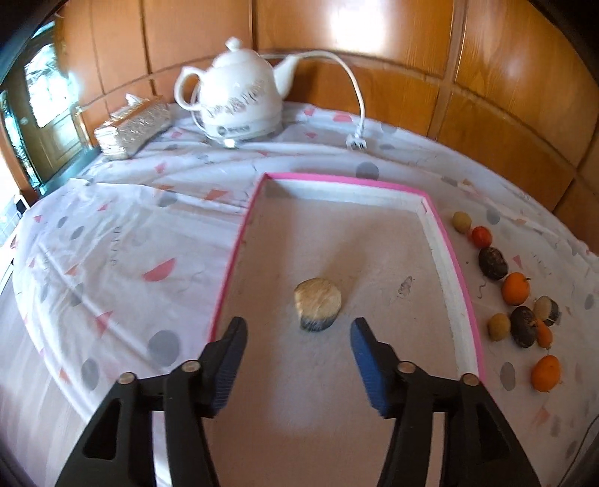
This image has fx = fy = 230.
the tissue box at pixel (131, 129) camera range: 337 mm
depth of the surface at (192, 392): 62 mm
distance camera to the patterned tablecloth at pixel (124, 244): 216 mm
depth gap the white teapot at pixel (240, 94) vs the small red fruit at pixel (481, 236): 60 mm
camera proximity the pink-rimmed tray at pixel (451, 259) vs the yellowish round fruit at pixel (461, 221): the pink-rimmed tray
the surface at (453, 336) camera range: 154 mm
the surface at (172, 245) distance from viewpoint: 213 mm
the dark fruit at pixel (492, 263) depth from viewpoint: 191 mm
